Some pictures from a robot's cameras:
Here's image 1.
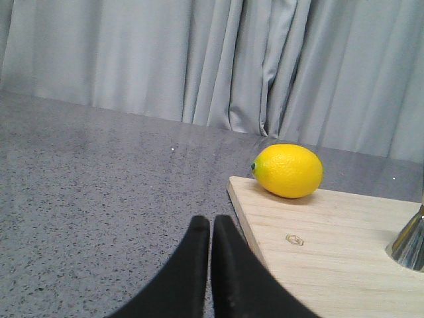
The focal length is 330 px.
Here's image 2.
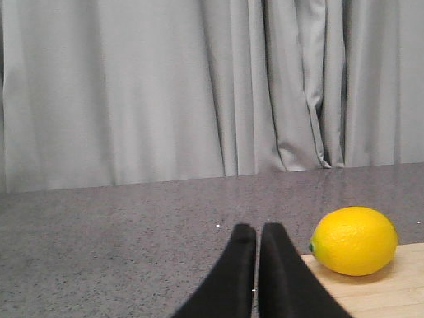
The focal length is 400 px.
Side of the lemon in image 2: right.
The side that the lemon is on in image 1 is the right.
